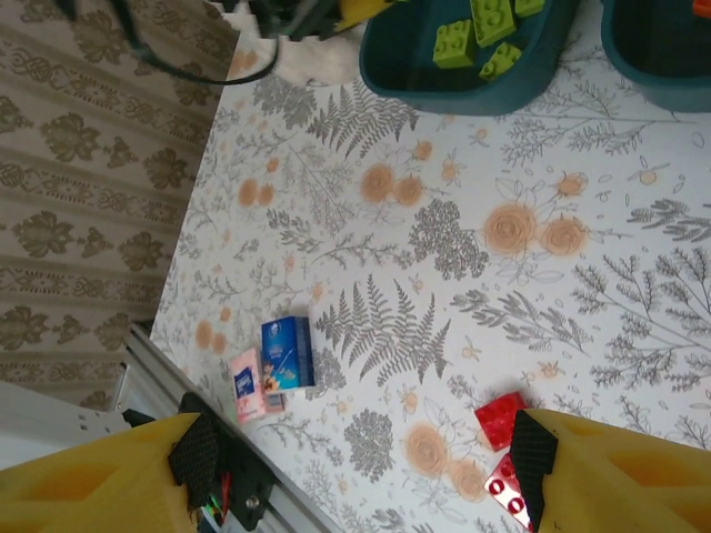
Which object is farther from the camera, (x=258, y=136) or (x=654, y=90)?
(x=258, y=136)

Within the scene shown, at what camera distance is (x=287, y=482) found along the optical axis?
1.490 feet

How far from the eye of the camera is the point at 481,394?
337 mm

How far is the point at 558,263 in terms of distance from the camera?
31.5cm

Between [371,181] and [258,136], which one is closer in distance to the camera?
[371,181]

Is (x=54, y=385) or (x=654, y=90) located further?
(x=54, y=385)

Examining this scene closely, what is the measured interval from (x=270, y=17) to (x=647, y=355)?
30.7 cm

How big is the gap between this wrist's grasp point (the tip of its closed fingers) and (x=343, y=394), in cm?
34.2

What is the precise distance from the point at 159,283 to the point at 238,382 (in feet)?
1.15

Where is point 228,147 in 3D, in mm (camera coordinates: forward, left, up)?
(622, 188, 171)

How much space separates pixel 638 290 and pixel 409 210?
0.20 metres

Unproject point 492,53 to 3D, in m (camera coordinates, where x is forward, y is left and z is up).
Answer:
(0.367, -0.114, 0.181)

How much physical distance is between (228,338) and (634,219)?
0.46 m

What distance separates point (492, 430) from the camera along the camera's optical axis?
1.012 feet

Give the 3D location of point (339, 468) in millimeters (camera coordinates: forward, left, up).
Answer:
(414, 19, -194)

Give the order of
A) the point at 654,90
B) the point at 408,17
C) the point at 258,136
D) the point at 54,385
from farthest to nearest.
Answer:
the point at 54,385
the point at 258,136
the point at 408,17
the point at 654,90

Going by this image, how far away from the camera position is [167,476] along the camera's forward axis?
0.07m

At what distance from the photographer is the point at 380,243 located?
1.383 feet

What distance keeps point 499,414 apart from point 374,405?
0.13 metres

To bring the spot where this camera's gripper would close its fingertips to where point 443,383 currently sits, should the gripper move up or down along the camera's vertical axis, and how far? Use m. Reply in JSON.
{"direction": "down", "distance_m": 0.062}

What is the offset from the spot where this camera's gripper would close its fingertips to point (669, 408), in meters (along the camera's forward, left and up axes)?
(0.169, -0.189, -0.051)

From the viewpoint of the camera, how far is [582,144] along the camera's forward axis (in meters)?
0.32

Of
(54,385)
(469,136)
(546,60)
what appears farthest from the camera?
(54,385)

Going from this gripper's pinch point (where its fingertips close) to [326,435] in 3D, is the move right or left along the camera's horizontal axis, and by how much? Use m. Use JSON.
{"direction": "left", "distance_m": 0.034}

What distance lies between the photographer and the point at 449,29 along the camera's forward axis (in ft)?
1.24

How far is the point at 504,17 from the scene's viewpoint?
1.171ft

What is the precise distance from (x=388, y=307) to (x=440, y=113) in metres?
0.19
